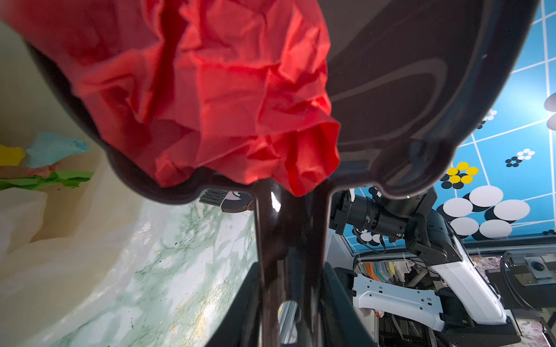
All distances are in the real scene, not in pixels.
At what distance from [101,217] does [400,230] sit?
49.2cm

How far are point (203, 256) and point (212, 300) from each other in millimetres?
80

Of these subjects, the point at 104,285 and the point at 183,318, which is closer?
the point at 104,285

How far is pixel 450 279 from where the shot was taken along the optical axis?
1.209 feet

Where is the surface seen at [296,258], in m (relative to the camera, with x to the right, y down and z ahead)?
(0.003, 0.038, 0.080)

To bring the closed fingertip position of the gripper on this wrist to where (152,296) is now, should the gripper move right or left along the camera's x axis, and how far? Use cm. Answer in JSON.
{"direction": "left", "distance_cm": 21.9}

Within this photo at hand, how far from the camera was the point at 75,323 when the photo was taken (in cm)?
24.4

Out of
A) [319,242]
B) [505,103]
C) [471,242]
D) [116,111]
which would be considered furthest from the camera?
[471,242]

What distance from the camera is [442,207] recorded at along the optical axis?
0.624 m

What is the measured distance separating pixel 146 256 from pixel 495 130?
796 millimetres

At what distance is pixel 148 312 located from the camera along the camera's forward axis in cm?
30.0

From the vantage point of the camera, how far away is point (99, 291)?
267 mm

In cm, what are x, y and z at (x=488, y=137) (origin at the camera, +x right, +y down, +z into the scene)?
(50.6, -5.4, 49.6)

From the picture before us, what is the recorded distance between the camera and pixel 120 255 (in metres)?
0.294

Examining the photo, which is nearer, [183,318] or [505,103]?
[183,318]

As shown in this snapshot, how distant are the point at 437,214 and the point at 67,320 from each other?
0.565 metres

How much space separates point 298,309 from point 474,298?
509mm

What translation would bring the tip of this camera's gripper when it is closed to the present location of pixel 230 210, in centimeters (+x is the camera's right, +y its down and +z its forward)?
(-11.8, 4.2, 29.1)

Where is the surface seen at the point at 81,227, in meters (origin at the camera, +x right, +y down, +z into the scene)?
(-0.291, 0.088, 0.271)

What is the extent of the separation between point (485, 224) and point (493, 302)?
337mm

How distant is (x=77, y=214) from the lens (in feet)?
0.891

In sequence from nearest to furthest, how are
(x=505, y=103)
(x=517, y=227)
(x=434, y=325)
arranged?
(x=434, y=325) < (x=505, y=103) < (x=517, y=227)

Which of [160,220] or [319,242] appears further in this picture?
[160,220]

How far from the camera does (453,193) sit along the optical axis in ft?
1.943

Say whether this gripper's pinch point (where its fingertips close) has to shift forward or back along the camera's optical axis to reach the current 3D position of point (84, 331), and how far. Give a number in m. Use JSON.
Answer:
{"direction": "forward", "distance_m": 0.154}

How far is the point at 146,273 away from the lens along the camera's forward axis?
31.1cm

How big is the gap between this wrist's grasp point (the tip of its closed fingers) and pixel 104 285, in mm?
335
